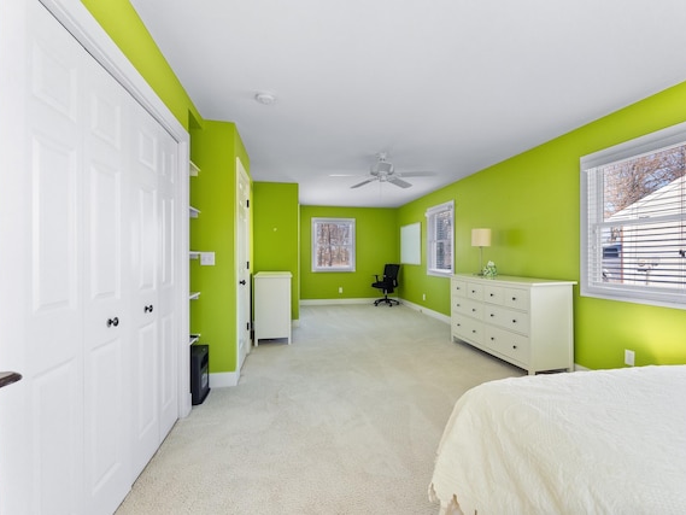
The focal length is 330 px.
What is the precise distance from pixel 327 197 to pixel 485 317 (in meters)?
4.16

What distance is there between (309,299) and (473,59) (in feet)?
21.3

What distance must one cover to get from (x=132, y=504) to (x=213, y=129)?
277 centimetres

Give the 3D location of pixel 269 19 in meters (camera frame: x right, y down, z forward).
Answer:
(-0.38, -1.24, 1.73)

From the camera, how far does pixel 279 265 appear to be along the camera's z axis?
5.40 meters

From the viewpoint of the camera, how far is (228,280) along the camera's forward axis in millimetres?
3060

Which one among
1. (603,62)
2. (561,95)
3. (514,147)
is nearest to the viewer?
(603,62)

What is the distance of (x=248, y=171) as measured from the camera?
434 cm

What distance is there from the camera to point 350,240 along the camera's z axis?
319 inches

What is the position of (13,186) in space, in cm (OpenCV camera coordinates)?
(-93, -20, 97)

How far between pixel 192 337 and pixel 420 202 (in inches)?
210

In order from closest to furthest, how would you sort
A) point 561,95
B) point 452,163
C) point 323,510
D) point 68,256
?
point 68,256, point 323,510, point 561,95, point 452,163

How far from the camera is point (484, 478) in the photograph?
1.14 metres

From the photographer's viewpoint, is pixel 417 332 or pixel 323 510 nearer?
pixel 323 510

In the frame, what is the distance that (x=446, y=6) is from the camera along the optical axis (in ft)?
5.24

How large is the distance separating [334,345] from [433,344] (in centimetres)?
135

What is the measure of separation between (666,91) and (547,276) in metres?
1.88

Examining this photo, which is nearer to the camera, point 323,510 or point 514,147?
point 323,510

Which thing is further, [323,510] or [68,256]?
[323,510]

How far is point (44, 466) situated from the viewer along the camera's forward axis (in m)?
1.13

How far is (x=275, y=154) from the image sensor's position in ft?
13.2

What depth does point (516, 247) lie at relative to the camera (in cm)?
407

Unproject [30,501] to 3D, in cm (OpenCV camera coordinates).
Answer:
(-96, 75, 106)
